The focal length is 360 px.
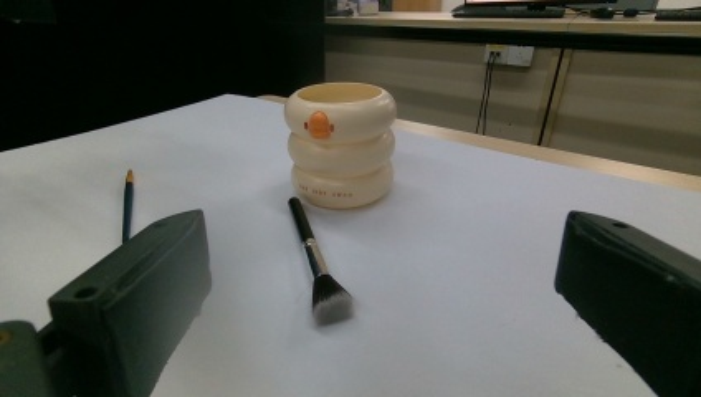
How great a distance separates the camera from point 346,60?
176.9cm

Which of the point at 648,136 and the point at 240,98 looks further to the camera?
the point at 648,136

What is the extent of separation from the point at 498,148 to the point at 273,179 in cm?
31.9

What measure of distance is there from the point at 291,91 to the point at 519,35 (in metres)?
0.80

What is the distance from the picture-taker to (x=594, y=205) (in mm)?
332

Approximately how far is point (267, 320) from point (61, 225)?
0.24 metres

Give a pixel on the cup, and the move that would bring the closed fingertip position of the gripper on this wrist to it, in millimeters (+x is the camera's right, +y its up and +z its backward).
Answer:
(341, 153), offset (-16, 44, -192)

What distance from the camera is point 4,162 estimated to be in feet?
1.51

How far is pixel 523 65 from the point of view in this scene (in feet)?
4.40

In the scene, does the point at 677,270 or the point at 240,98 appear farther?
the point at 240,98

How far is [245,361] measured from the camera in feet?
0.66

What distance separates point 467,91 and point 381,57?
434mm

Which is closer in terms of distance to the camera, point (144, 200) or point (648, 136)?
point (144, 200)

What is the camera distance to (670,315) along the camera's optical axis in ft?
0.20

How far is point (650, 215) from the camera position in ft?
1.03

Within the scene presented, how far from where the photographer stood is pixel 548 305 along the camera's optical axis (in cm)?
23.0

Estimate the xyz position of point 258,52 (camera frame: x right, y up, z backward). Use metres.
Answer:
(-0.305, 0.484, -1.196)

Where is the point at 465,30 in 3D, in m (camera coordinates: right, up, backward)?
(0.352, 0.508, -1.091)
